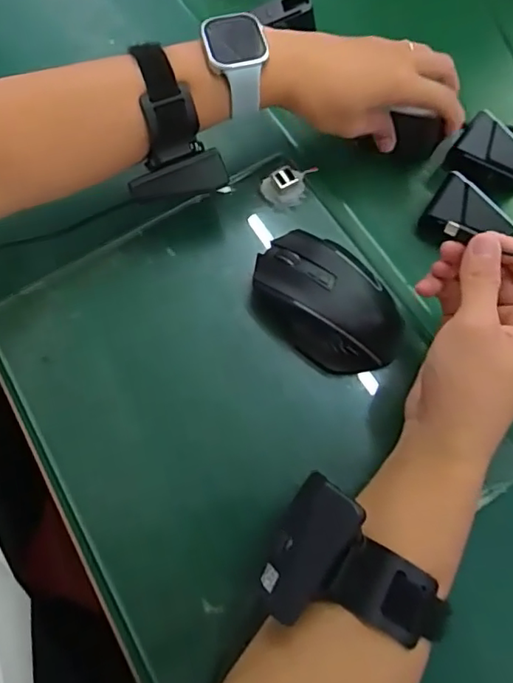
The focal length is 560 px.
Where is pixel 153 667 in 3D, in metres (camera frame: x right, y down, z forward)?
(-0.062, 0.188, 0.362)

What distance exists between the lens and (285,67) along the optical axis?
37.4 centimetres

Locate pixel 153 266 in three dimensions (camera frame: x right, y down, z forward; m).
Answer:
(-0.082, -0.062, 0.432)

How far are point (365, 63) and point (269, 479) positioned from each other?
30.4 centimetres

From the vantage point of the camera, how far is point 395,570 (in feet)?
1.022

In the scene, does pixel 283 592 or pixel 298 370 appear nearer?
pixel 283 592

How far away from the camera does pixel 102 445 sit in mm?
406

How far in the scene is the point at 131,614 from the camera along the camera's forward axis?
37.7 centimetres

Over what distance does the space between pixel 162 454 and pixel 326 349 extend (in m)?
0.138

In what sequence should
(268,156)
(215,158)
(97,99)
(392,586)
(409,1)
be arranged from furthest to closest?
(409,1) > (268,156) > (215,158) > (97,99) > (392,586)

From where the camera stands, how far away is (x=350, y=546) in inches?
12.32

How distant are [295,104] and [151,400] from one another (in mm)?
242

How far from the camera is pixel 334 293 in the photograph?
383 millimetres

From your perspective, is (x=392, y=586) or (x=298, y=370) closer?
(x=392, y=586)

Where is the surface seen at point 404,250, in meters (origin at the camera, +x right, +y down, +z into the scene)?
(0.123, -0.081, 0.470)

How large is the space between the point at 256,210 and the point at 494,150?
0.667 feet

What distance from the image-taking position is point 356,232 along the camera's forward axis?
1.489 feet

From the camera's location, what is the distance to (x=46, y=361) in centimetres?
40.9

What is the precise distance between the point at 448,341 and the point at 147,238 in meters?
0.237

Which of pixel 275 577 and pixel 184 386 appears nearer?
pixel 275 577

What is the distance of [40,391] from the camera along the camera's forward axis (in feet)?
1.336

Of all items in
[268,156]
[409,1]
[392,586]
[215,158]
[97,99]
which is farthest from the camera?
[409,1]

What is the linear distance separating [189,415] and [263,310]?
9.3 centimetres
